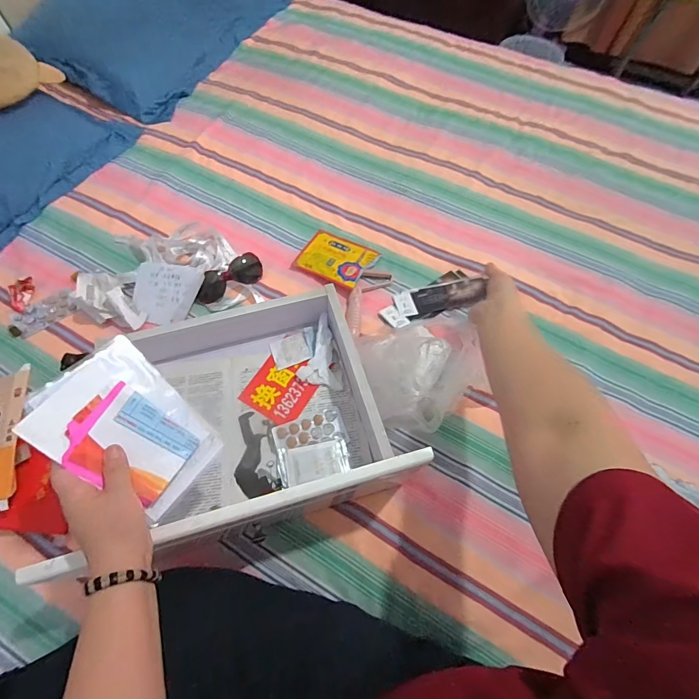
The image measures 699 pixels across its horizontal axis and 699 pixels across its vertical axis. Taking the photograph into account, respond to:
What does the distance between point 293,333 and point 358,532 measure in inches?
12.94

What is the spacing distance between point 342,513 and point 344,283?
0.392 metres

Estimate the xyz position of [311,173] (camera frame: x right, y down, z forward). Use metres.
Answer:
(-0.094, -0.411, 0.841)

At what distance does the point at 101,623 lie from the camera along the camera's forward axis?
281 millimetres

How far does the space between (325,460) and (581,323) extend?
0.525 m

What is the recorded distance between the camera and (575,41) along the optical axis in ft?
6.489

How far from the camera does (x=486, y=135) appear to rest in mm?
931

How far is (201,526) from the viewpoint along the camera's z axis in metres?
0.385

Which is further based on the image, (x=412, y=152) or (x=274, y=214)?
(x=412, y=152)

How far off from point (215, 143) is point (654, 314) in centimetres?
99.0

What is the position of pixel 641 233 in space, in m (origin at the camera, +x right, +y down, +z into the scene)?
(0.601, -0.243, 0.798)

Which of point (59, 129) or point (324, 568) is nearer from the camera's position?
point (324, 568)

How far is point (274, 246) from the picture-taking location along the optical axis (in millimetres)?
727

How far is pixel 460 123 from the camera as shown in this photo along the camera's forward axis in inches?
37.30

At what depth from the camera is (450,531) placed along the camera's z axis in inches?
21.62

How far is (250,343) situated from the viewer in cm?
63.9

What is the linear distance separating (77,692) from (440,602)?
42.0cm

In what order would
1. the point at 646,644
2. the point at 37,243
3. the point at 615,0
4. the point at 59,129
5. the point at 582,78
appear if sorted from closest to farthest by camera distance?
the point at 646,644, the point at 37,243, the point at 59,129, the point at 582,78, the point at 615,0

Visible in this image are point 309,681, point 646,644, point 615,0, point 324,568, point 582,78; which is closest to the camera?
point 646,644

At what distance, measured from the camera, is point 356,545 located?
0.540 meters

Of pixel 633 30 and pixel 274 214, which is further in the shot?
pixel 633 30

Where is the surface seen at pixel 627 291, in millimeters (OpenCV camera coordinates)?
(531, -113, 742)

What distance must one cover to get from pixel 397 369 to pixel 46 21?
48.07 inches
